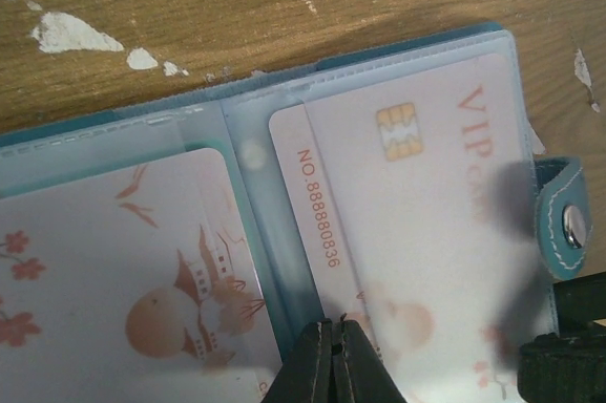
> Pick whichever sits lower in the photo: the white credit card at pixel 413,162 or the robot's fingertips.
the robot's fingertips
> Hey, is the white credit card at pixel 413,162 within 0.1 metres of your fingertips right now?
yes
